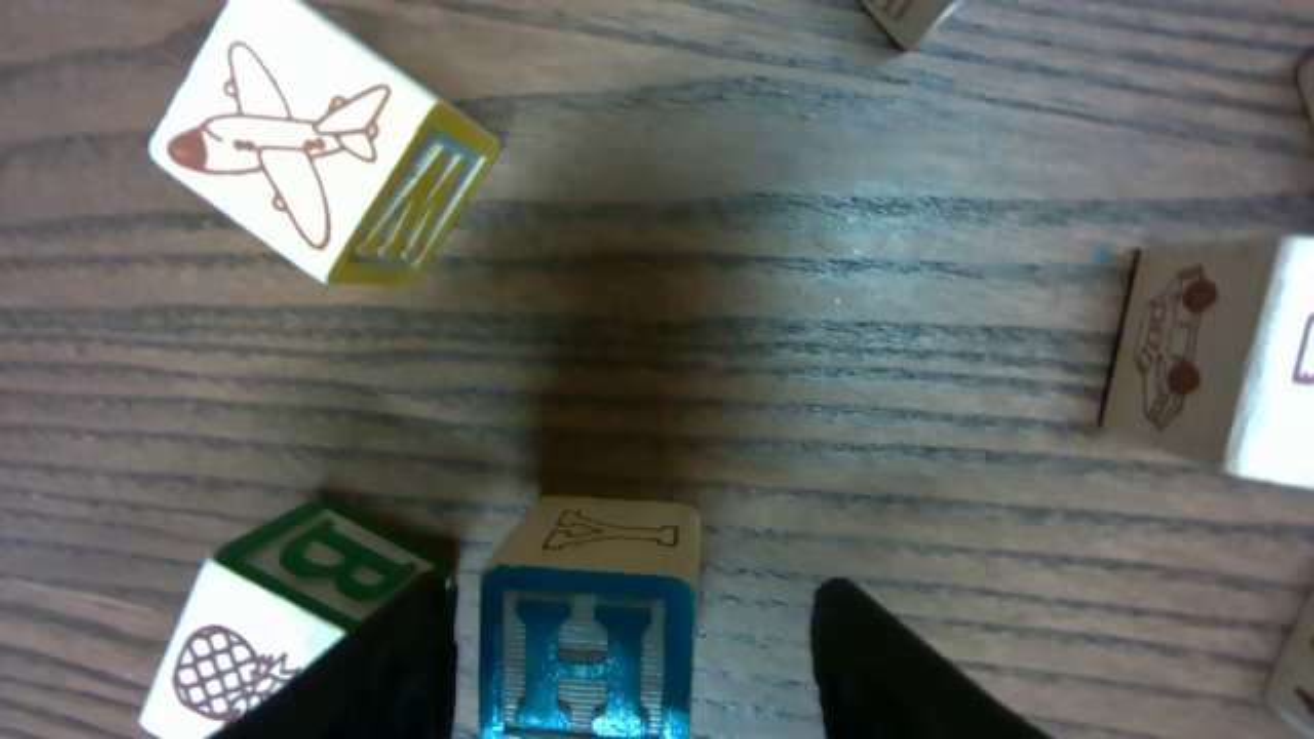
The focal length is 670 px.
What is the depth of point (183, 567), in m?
0.13
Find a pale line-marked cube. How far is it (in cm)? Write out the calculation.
Pixel: (339, 161)
Opposite edges: (257, 235), (380, 58)
Size in the image = √((380 - 257)² + (235 - 58)²) = 216 px
Real size ≈ 2.9 cm
Depth = focal length × real size / size in the image = 670 × 2.9 / 216 = 9.0 cm
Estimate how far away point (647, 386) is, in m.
0.12
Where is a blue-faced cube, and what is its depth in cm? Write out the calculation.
Pixel: (590, 573)
Opposite edges: (481, 617), (694, 617)
Size in the image = 694 - 481 = 213 px
Real size ≈ 2.8 cm
Depth = focal length × real size / size in the image = 670 × 2.8 / 213 = 8.8 cm
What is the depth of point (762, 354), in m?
0.12
